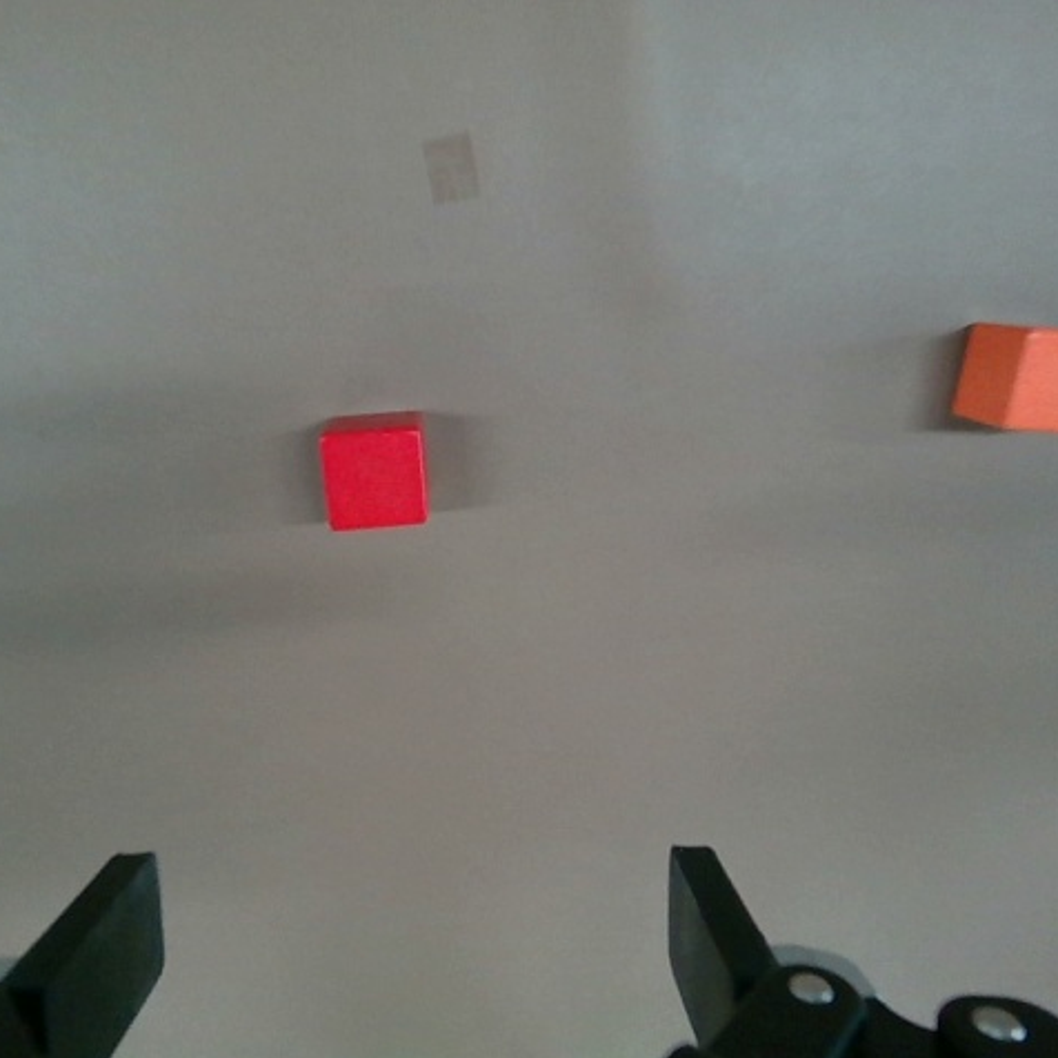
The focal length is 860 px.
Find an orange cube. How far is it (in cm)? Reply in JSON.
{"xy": [1036, 376], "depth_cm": 41.6}
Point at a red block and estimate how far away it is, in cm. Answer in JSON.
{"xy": [374, 476], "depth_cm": 42.2}
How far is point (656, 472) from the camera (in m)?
0.471
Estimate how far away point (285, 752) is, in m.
0.515
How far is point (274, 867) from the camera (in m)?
0.541
